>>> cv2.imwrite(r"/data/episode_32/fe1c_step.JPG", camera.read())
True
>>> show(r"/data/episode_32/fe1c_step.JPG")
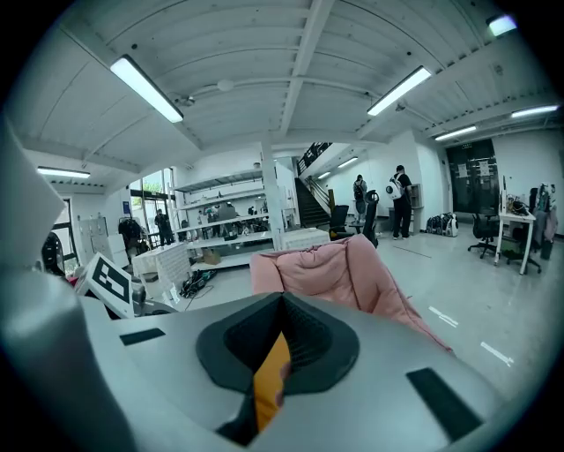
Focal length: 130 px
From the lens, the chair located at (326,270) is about 61 cm away.
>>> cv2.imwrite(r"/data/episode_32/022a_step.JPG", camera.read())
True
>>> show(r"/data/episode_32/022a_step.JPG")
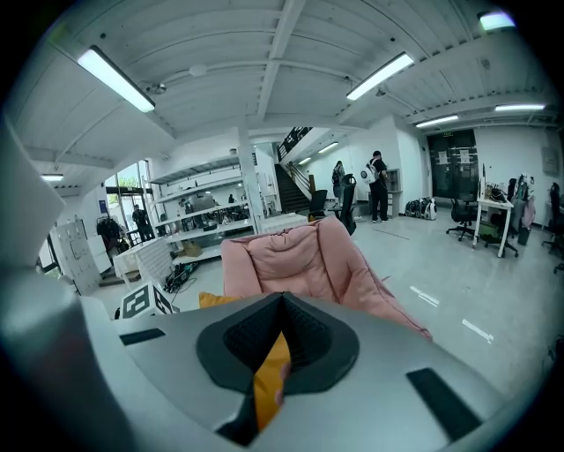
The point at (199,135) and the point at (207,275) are 274 cm apart.
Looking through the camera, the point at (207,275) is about 194 cm away.
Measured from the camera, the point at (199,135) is 217 cm away.
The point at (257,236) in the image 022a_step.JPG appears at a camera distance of 68 cm.
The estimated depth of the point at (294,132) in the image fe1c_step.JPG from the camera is 268 cm.
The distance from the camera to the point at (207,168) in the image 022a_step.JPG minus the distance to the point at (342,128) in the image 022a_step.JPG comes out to -69 cm.
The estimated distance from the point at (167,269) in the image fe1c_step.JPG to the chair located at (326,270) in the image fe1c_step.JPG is 227 cm.
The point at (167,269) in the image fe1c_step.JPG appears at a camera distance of 163 cm.
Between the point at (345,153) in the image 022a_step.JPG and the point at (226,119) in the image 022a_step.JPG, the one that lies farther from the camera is the point at (345,153) in the image 022a_step.JPG.
